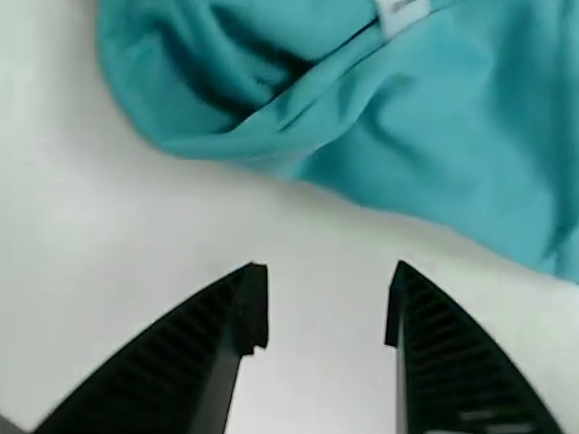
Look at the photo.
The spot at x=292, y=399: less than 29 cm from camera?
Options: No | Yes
Yes
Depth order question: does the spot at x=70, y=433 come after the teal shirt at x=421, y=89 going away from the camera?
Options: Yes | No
No
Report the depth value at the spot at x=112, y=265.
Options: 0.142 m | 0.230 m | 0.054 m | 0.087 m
0.230 m
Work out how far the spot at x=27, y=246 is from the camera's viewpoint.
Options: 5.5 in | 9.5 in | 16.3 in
9.5 in
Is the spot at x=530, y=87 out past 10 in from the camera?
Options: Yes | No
No
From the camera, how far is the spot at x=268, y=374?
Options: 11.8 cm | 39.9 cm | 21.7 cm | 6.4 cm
21.7 cm
